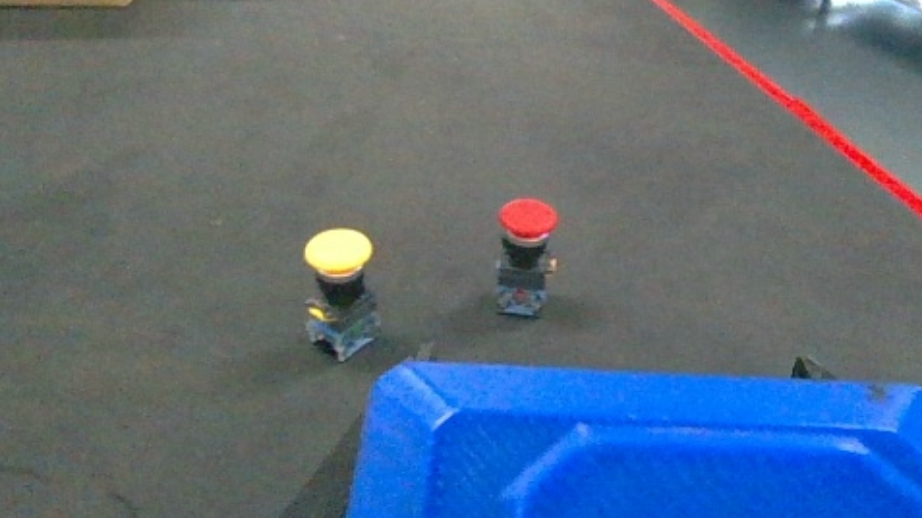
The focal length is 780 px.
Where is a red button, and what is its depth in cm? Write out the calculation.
Location: (530, 219)
Edges: (499, 218), (557, 218)
Apparent size = 557 − 499 = 58 px
Actual size ≈ 3.8 cm
Depth = focal length × actual size ÷ apparent size = 780 × 3.8 ÷ 58 = 51.1 cm
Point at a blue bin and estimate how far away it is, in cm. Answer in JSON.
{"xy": [573, 517], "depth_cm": 6.0}
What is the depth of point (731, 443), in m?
0.063
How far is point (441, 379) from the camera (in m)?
0.071
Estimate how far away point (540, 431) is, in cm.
6.5
